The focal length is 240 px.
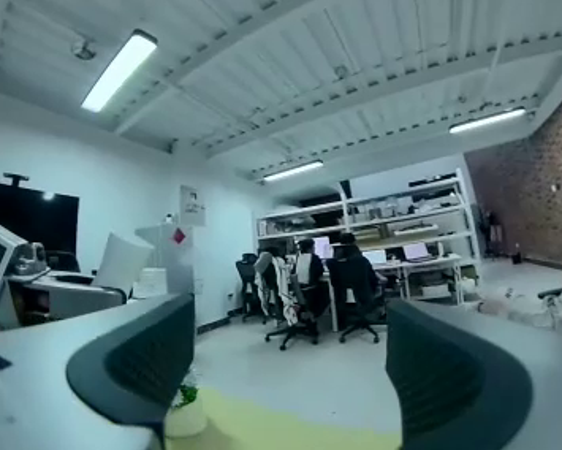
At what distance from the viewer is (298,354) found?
251.7 centimetres

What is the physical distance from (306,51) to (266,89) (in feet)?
2.24

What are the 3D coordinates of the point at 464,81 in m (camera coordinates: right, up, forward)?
(2.340, 1.724, 2.214)

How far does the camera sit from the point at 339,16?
4.802 ft

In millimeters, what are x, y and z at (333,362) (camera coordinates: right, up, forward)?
(488, -1339, 2209)

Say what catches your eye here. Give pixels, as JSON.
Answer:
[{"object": "pot", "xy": [184, 414]}]

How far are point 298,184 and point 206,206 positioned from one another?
204.1 cm

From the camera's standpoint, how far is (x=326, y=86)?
239.8 centimetres

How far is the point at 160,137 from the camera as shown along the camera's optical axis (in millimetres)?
3240

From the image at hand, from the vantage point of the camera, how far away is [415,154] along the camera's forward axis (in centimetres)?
381.7

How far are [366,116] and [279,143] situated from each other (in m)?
1.47

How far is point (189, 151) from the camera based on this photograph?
357.3 centimetres

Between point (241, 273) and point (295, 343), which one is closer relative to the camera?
point (295, 343)

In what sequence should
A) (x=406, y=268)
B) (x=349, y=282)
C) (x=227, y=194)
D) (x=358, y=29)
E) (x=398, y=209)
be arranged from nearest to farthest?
(x=358, y=29) → (x=349, y=282) → (x=406, y=268) → (x=398, y=209) → (x=227, y=194)

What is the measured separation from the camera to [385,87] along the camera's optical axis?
2328 millimetres

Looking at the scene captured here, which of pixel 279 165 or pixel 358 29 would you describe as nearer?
pixel 358 29

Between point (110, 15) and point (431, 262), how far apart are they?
14.230 feet

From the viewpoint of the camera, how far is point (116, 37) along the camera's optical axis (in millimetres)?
1425
